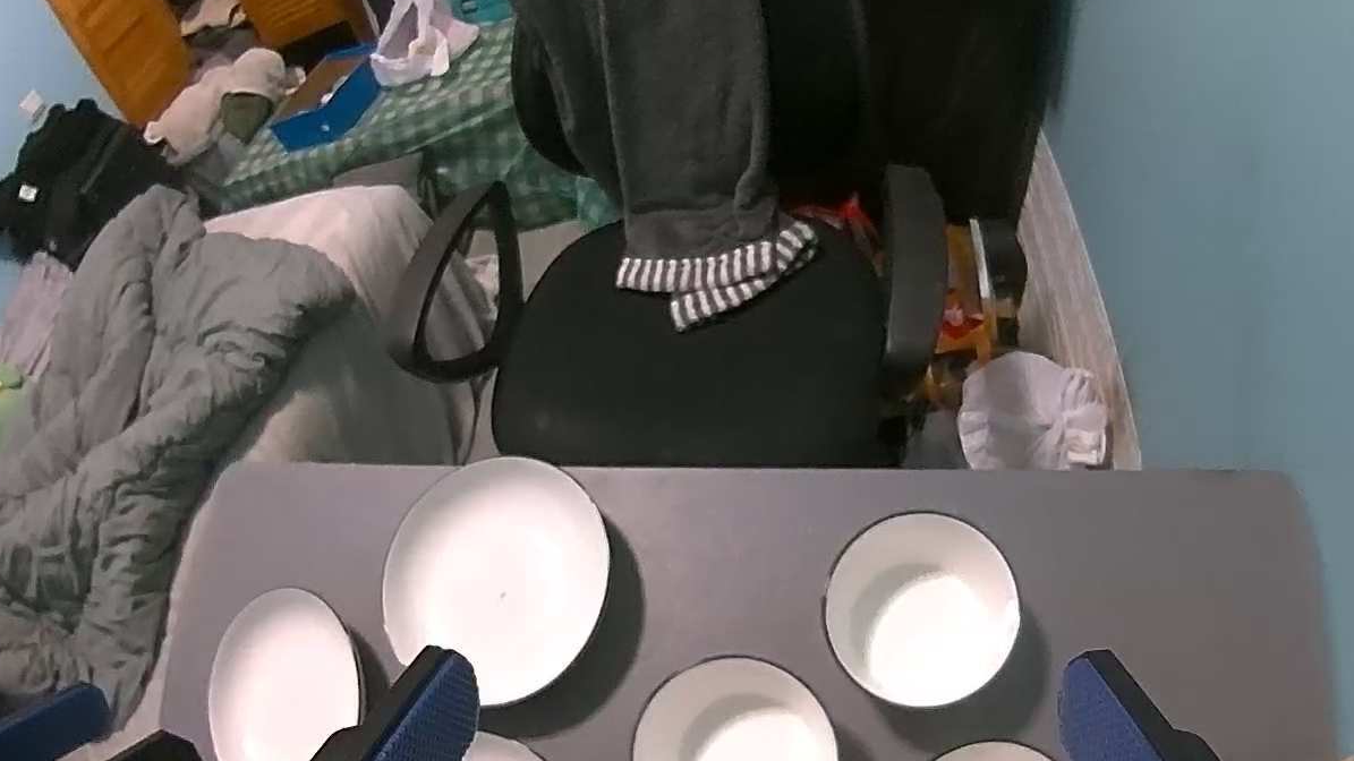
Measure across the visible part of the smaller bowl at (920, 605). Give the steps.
Physical span ~ 11.6 cm
Opposite edges: (921, 513), (921, 707)
Apparent span = 707 - 513 = 194 px
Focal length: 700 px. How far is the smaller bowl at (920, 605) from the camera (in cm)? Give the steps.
Distance = focal length * physical span / apparent span = 700 * 11.6 / 194 = 41.9 cm
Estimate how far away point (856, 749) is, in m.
0.391
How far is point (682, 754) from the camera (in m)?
0.386
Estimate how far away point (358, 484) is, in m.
0.513
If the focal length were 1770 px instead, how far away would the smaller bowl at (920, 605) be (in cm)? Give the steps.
Distance = focal length * physical span / apparent span = 1770 * 11.6 / 194 = 105.8 cm
